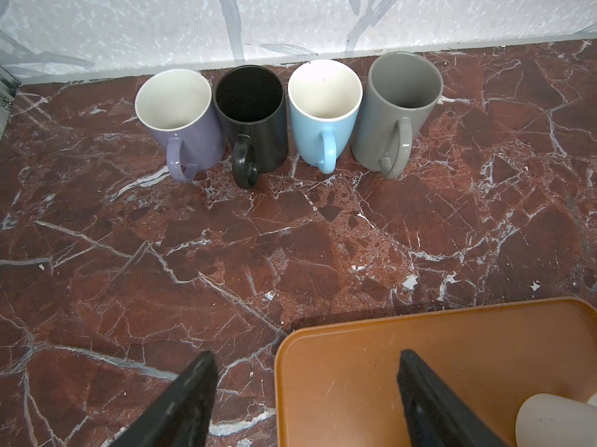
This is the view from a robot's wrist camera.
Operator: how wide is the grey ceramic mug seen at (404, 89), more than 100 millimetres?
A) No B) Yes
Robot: A
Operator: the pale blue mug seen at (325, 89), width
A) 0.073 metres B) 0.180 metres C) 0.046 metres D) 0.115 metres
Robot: A
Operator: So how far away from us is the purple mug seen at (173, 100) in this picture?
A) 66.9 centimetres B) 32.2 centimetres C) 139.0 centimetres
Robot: B
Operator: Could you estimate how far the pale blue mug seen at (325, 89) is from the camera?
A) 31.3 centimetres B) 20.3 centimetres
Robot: A
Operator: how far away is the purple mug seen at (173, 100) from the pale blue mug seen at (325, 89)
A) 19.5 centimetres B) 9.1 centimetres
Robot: A
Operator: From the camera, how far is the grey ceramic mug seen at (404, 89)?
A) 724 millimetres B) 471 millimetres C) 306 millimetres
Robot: C
